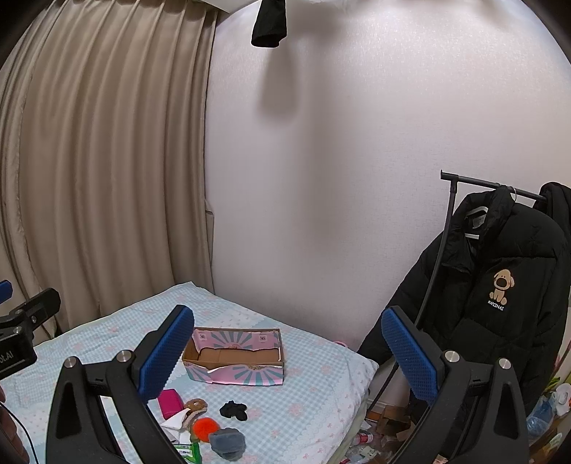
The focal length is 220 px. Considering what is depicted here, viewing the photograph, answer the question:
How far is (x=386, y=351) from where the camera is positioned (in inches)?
27.74

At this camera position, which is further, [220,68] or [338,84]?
[220,68]

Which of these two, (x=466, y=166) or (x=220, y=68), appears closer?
(x=466, y=166)

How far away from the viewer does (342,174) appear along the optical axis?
31.55 inches

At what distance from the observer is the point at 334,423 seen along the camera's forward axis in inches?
17.12

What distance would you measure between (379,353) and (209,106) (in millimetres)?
1493

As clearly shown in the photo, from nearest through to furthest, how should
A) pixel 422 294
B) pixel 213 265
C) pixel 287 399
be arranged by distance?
pixel 287 399
pixel 422 294
pixel 213 265

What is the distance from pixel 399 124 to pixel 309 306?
855mm

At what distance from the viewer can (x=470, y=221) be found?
458 mm

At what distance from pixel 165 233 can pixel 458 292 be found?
133.1 centimetres

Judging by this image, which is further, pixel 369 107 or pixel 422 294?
pixel 369 107

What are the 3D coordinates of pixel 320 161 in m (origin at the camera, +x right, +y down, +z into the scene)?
(0.135, -0.277, 0.837)

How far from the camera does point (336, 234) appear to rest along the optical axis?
86.3 cm

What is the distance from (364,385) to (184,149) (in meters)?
1.37

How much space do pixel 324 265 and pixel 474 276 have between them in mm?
598

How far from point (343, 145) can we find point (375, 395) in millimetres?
1151

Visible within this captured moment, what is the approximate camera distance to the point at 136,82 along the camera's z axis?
75.0cm

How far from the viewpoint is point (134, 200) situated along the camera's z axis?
3.038ft

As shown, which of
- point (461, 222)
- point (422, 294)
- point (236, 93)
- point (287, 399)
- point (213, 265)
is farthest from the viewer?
point (213, 265)

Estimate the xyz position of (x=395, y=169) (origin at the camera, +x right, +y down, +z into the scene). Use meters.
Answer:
(0.377, -0.220, 0.688)

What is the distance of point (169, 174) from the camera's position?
1.11 metres

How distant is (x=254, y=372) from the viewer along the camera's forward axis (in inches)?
22.48

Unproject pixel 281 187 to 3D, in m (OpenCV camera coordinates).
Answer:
(-0.016, -0.190, 0.958)
